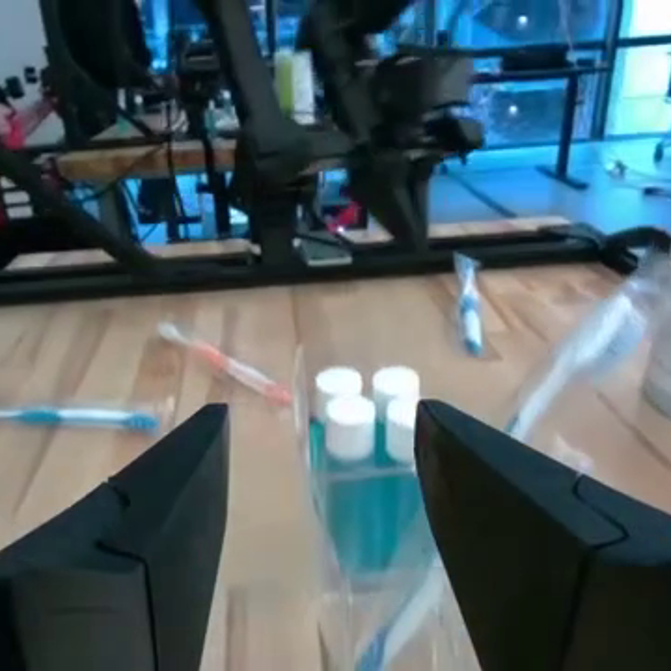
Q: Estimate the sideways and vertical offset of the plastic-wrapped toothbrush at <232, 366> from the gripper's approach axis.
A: 49 millimeters left, then 152 millimeters down.
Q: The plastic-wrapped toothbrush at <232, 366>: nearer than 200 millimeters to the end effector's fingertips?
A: No.
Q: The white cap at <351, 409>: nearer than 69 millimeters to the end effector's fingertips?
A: No.
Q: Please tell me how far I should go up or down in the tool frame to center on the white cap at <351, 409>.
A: 74 millimeters down.
